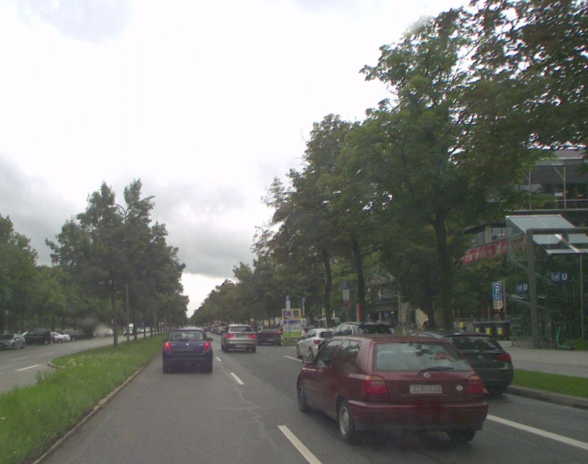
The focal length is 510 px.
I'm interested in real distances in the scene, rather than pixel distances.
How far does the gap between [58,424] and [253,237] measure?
28501 millimetres

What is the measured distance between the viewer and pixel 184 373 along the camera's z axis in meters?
15.6

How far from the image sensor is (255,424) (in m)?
7.60

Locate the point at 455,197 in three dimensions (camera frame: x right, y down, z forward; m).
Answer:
(4.44, -0.85, 16.69)

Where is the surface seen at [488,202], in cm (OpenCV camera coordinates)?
(623, -82, 1950)

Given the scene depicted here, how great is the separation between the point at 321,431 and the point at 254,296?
51.1m

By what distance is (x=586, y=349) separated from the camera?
24.6 metres

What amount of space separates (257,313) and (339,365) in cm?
5748

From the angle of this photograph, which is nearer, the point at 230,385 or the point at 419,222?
the point at 230,385

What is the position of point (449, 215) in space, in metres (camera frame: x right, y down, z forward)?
(5.10, -0.41, 19.62)

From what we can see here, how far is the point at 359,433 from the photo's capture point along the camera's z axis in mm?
6006

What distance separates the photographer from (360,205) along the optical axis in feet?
61.5

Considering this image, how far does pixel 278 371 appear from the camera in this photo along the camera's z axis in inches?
677

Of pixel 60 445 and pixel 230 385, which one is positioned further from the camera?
pixel 230 385

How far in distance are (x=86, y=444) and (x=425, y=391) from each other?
165 inches

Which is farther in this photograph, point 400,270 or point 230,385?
point 400,270

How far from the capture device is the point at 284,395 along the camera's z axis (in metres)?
10.9

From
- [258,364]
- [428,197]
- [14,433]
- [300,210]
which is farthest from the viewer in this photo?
[300,210]

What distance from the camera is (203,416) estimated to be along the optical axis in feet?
26.8

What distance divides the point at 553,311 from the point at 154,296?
27.6 meters

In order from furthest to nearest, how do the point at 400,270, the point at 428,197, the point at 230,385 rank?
the point at 400,270 > the point at 428,197 > the point at 230,385

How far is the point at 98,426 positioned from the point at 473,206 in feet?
45.6

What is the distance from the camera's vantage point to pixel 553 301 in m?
26.5
